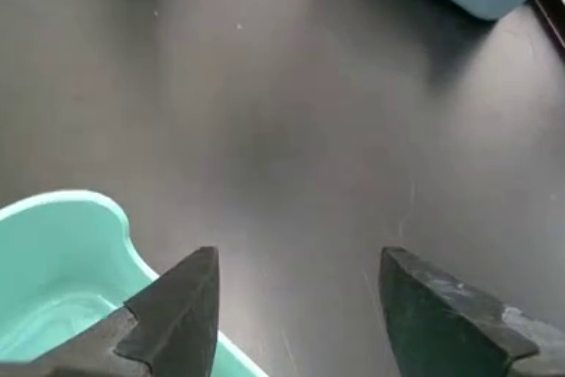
- The teal bin at (2,303): how far in front of the fingers, along the direction the hand points? (in meters) Round it.
= 0.08
- need to line the fingers up with the teal bin at (2,303), which way, left or right?
= left
- In the tool frame, what's the up-or-down component of the offset to the teal bin at (2,303) from the tool axis? (in meters) Round it.
= down by 0.06
